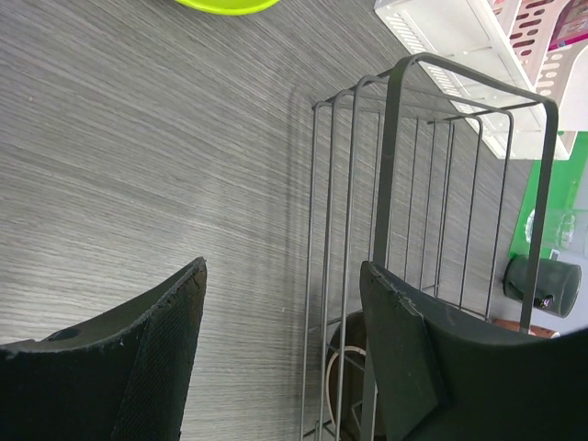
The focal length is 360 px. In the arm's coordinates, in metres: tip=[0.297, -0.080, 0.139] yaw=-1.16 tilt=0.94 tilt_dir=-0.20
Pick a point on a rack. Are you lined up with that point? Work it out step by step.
Rack: pixel (395, 138)
Spot straight below the gripper: (175, 227)
Gap right in the picture: about 0.081 m
Gap up in the picture: about 0.058 m
Picture right, in the arm's axes = (cos(yaw), sin(yaw)) = (cos(-1.16), sin(-1.16)) = (0.399, -0.917)
Picture up, in the arm's axes = (-sin(yaw), cos(yaw)) = (0.917, 0.399)
Move = gap right * picture right + gap up * picture up = 0.081 * (0.399, -0.917) + 0.058 * (0.917, 0.399) = (0.086, -0.051) m
New position = tip + move = (0.297, -0.080) + (0.086, -0.051) = (0.383, -0.131) m
Length of the move = sqrt(0.086^2 + (-0.051)^2) = 0.100 m
Lined up (within 0.02 m)? 0.100 >= 0.02, so no
